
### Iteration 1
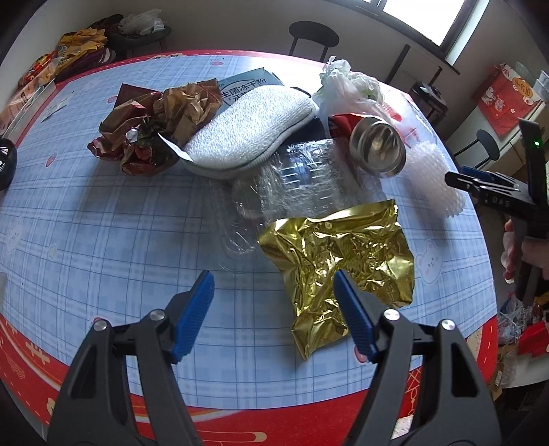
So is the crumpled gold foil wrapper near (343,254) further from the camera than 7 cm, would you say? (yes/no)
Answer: Yes
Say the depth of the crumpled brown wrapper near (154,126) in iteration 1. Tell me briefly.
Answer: Roughly 17.5 cm.

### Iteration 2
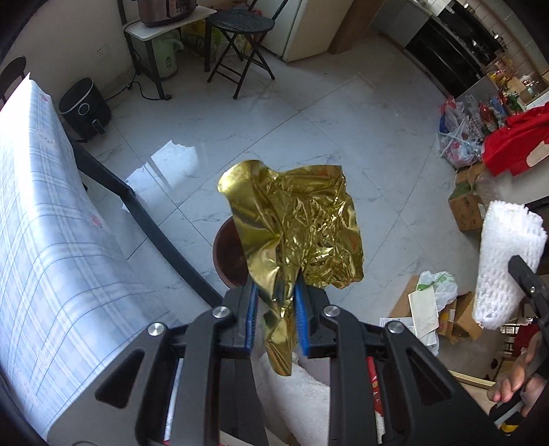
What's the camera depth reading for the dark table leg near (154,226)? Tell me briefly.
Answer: Around 72.3 cm.
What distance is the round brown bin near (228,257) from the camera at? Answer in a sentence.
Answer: Its depth is about 66.1 cm.
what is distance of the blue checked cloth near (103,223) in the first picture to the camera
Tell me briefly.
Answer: 17.1 cm, roughly.

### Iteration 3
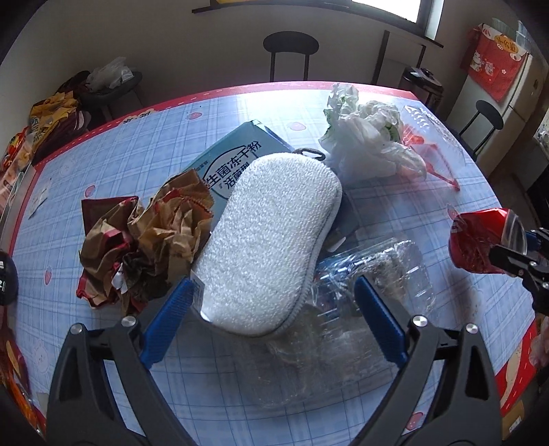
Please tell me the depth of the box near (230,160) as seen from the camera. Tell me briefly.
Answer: Approximately 20.6 cm.
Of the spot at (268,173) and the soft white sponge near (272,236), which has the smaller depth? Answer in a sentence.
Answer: The soft white sponge near (272,236) is nearer the lens.
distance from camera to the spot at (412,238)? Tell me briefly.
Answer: 21.0 cm.
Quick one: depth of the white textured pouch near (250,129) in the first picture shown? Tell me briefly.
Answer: Estimated at 17.3 cm.
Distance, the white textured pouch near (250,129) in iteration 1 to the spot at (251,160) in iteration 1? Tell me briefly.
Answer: ~3.4 cm
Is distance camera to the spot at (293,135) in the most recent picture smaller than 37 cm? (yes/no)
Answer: Yes
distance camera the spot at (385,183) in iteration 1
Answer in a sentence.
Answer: It's about 26.8 cm away.
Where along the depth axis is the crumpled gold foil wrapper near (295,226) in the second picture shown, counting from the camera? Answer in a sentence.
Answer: The crumpled gold foil wrapper near (295,226) in the second picture shown sits about 10.3 cm away.
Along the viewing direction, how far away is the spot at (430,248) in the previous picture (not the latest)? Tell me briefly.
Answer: 106.7 cm or so.
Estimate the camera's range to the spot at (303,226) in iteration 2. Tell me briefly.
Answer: 10.5 cm.
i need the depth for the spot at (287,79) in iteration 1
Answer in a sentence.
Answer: It's roughly 34.9 cm from the lens.
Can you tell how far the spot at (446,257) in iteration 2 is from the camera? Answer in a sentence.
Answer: That's 109.1 cm.
